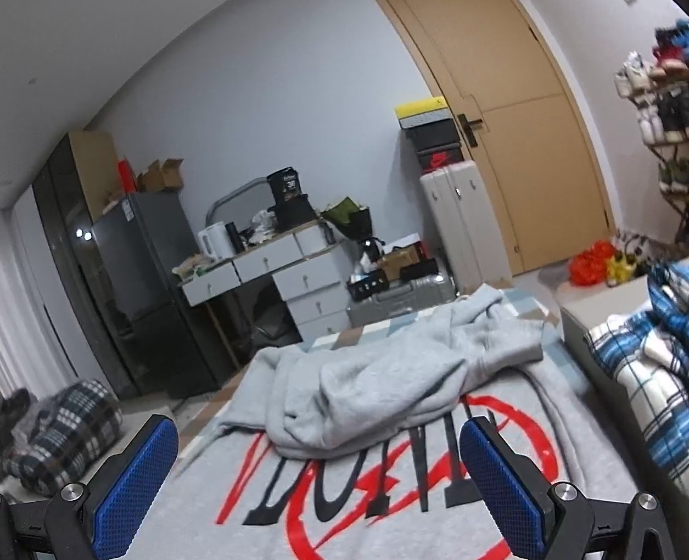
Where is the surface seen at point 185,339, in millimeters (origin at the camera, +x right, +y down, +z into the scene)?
(-955, 345, 1865)

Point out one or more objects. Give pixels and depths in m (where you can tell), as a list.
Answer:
- plaid quilt [684,378]
- flat printed chest [365,515]: 0.236 m

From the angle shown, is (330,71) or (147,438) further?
(330,71)

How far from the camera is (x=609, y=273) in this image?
1216 millimetres

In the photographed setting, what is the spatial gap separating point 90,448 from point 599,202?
2.486m

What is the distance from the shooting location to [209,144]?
6.662 feet

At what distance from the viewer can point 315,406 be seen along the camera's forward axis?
37.0 centimetres

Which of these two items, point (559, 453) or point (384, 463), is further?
point (384, 463)

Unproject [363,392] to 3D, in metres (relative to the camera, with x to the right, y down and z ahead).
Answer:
(0.020, 0.114, 0.331)

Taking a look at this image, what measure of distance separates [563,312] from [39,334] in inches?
128.95

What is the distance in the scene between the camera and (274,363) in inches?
24.29

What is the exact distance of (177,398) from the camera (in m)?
2.024

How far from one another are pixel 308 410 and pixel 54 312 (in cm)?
287.9

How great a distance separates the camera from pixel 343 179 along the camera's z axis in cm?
194.6

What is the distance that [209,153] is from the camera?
6.722ft

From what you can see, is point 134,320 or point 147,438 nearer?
point 147,438

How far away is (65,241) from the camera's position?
1.915m

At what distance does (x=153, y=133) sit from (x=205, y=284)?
135.2 centimetres
